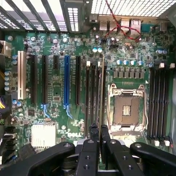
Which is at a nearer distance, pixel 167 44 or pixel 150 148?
pixel 150 148

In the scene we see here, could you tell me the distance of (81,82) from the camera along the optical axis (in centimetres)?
27.3

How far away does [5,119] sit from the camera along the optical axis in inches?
9.37

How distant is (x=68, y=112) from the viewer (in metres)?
0.264

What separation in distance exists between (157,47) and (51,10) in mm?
205

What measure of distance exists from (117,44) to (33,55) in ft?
0.503

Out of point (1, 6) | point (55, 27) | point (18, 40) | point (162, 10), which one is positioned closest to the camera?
point (1, 6)

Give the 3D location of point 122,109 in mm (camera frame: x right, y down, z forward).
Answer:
(67, 41, 278)

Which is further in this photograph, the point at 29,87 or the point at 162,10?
the point at 29,87

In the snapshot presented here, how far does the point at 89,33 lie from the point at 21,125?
21.6cm

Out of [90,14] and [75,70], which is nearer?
[90,14]

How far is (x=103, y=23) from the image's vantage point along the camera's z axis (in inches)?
10.00

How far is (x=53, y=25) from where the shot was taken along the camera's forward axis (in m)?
0.234

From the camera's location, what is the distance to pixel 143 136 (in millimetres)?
283

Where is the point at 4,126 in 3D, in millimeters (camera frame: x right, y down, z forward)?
(-156, 72, 265)

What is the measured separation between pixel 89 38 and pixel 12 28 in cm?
13.7

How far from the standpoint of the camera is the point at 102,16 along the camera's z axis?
238 millimetres

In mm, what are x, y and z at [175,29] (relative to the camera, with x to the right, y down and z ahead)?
(168, -113, 277)

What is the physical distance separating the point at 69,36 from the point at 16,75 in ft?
0.397

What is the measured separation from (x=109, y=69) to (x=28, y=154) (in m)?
0.201

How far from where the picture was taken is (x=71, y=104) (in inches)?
10.81

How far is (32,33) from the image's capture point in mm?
264

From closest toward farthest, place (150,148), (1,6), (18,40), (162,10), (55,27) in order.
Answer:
(150,148), (1,6), (162,10), (55,27), (18,40)
